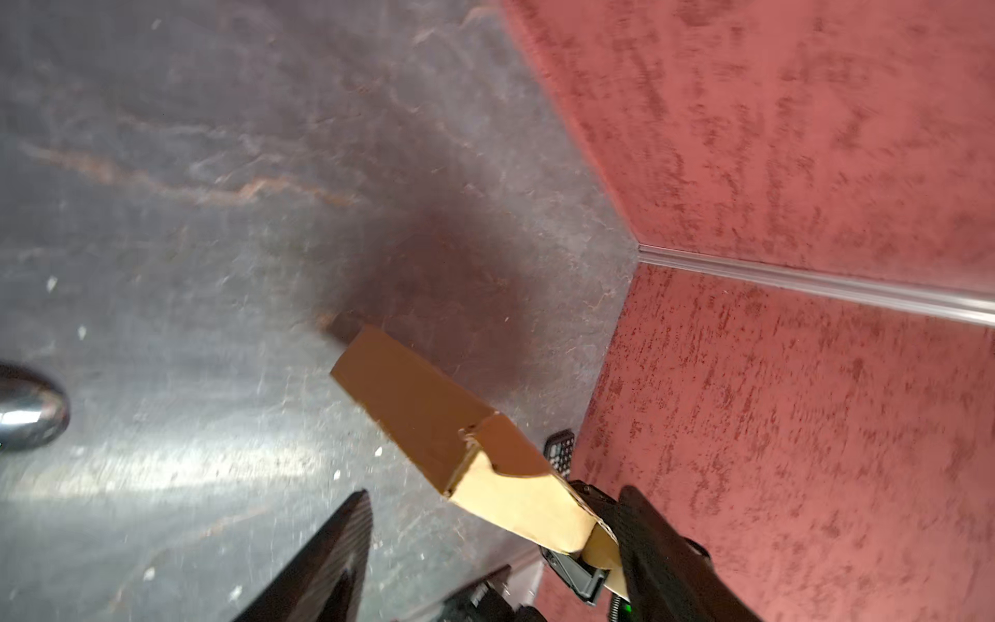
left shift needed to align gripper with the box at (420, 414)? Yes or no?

yes

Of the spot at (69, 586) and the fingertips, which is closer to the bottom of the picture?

the spot at (69, 586)

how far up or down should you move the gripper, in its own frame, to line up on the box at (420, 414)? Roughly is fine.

down: 3 inches

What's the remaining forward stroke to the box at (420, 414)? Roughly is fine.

4 inches

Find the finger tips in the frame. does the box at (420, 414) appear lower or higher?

higher

